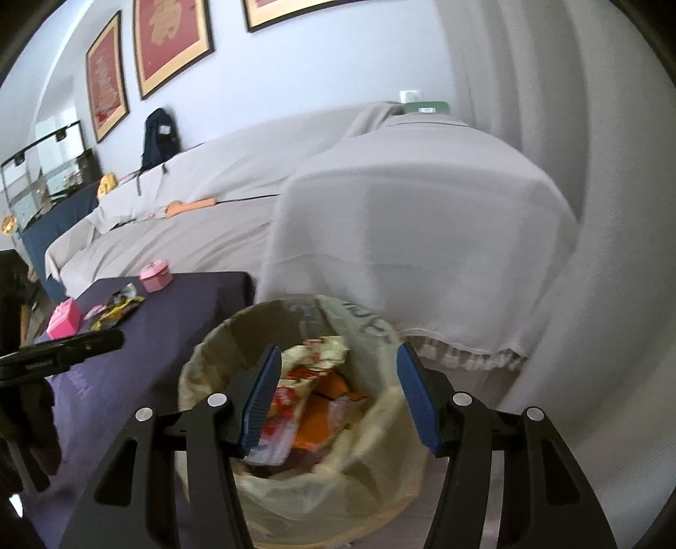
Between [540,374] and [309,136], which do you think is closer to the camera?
[540,374]

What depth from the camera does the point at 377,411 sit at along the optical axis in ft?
0.590

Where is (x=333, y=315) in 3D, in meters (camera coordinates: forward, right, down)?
(0.278, -0.006, 0.034)

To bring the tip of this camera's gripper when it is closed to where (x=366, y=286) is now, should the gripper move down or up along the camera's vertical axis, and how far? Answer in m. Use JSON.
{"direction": "up", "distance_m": 0.033}

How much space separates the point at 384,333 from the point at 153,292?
0.421 meters

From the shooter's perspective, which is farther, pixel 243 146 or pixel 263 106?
pixel 263 106

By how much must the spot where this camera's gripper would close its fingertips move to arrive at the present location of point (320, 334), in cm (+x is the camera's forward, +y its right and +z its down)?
(16.7, -2.2, 2.2)

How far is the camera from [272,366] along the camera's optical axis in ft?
0.331

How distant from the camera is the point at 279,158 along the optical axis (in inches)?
33.49

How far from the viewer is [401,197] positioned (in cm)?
21.7

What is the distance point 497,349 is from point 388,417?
194 millimetres

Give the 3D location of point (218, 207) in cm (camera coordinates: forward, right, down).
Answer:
(88.4, -45.6, -28.8)

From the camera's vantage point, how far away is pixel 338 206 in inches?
9.49

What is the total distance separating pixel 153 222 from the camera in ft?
3.509

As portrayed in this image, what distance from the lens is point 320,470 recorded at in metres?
0.140

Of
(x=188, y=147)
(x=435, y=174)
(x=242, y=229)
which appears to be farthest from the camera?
(x=188, y=147)

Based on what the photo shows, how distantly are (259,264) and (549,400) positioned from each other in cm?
50.1

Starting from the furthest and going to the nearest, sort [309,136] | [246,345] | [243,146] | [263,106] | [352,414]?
[263,106], [243,146], [309,136], [246,345], [352,414]

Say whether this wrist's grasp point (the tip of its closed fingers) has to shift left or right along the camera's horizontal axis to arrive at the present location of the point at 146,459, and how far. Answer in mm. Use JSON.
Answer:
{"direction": "left", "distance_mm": 51}

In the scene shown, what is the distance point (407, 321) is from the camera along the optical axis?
0.957ft

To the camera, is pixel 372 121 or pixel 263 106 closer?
pixel 372 121

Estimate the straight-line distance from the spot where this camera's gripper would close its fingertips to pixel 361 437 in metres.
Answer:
0.086

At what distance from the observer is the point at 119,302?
345 mm

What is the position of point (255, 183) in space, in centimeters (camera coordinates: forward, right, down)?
(91.2, -31.8, -38.3)

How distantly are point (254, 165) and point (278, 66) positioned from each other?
0.511 metres

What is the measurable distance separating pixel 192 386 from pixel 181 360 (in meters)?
0.053

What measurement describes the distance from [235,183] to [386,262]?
905 millimetres
